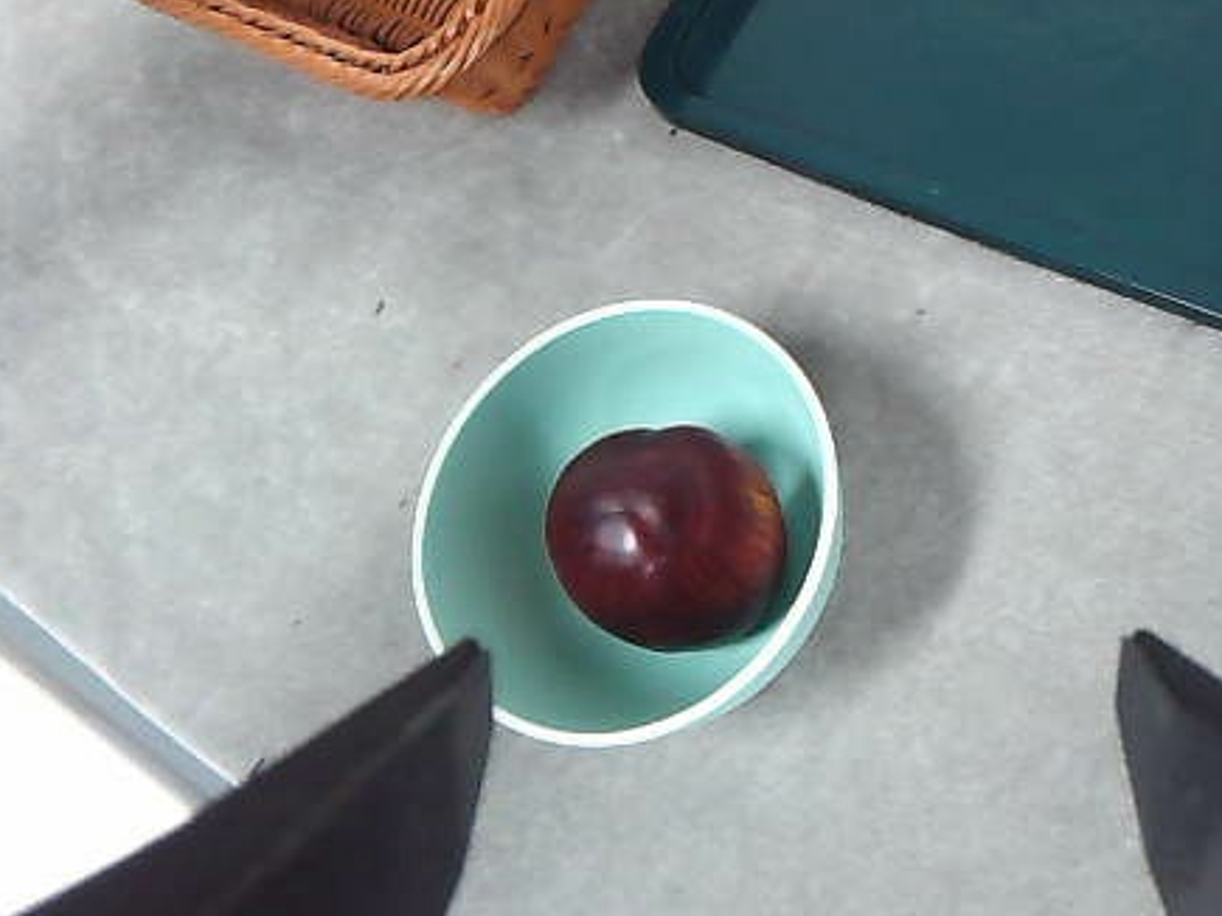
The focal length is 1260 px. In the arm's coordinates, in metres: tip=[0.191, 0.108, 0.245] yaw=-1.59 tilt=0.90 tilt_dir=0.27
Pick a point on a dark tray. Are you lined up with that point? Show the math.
Dark tray: pixel (1195, 66)
Going straight down, the gripper lands at: (1105, 897)
Gap right in the image: about 0.054 m
Gap up in the image: about 0.234 m
Image right, in the arm's axes = (cos(yaw), sin(yaw)) = (cos(-1.59), sin(-1.59)) = (-0.019, -1.000)
Image up, in the arm's axes = (-sin(yaw), cos(yaw)) = (1.000, -0.019)
Move = gap right * image right + gap up * image up = 0.054 * (-0.019, -1.000) + 0.234 * (1.000, -0.019) = (0.233, -0.058) m
Goal = tip + move = (0.191, 0.108) + (0.233, -0.058) = (0.424, 0.050) m
Distance to move = sqrt(0.233^2 + (-0.058)^2) = 0.240 m
Lined up (within 0.02 m)? 0.240 >= 0.02, so no
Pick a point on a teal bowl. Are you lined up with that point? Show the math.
Teal bowl: pixel (633, 363)
Going straight down, the gripper lands at: (1105, 897)
Gap right in the image: about -0.122 m
Gap up in the image: about 0.151 m
Image right, in the arm's axes = (cos(yaw), sin(yaw)) = (cos(-1.59), sin(-1.59)) = (-0.019, -1.000)
Image up, in the arm's axes = (-sin(yaw), cos(yaw)) = (1.000, -0.019)
Move = gap right * image right + gap up * image up = -0.122 * (-0.019, -1.000) + 0.151 * (1.000, -0.019) = (0.153, 0.119) m
Goal = tip + move = (0.191, 0.108) + (0.153, 0.119) = (0.344, 0.227) m
Distance to move = sqrt(0.153^2 + 0.119^2) = 0.194 m
Lined up (within 0.02 m)? 0.194 >= 0.02, so no
